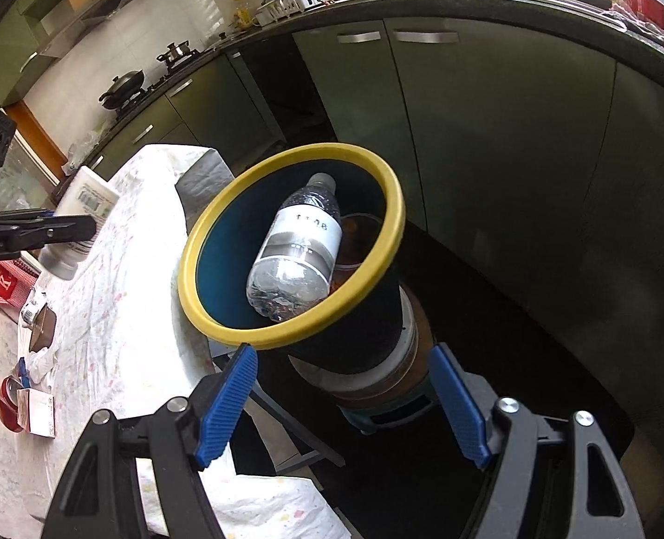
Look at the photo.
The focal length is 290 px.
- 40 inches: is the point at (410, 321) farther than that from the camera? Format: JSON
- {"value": false}
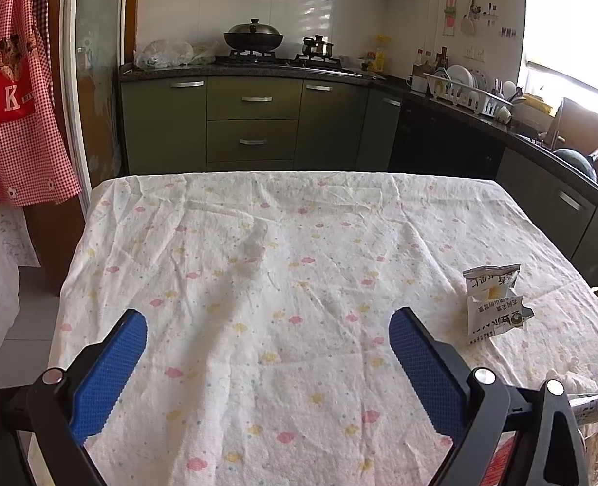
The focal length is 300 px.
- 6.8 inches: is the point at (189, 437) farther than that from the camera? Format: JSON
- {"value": false}
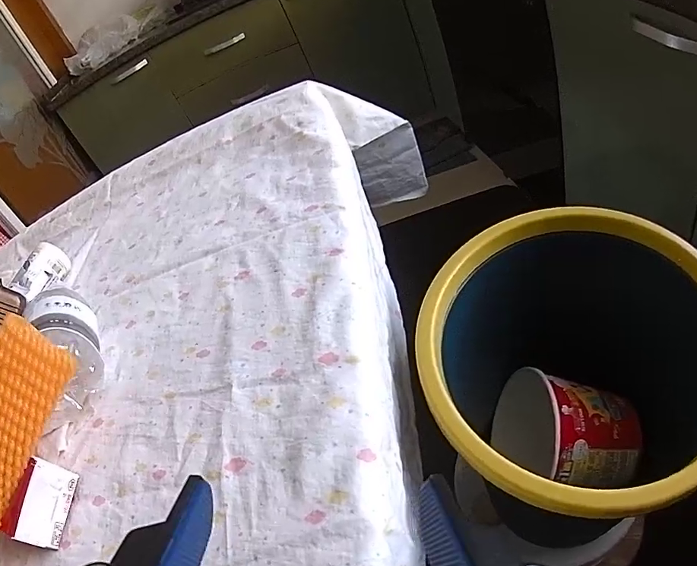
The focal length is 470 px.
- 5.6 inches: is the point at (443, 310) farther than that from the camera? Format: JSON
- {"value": true}
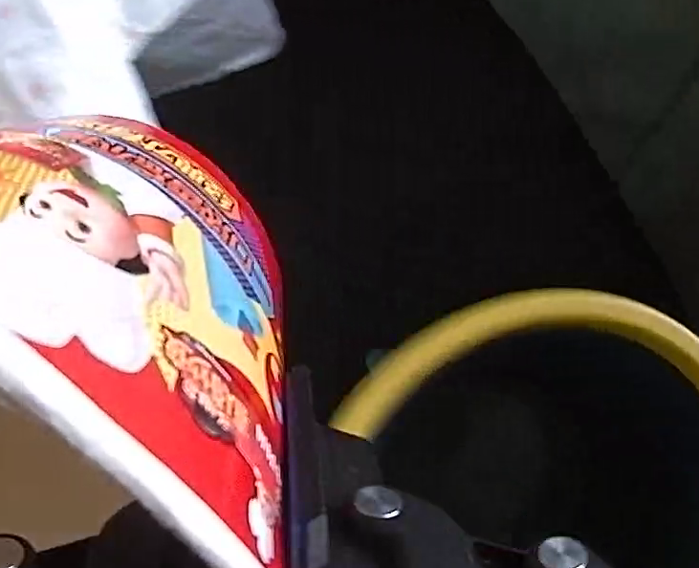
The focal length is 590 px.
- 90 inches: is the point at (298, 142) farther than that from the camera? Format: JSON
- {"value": false}
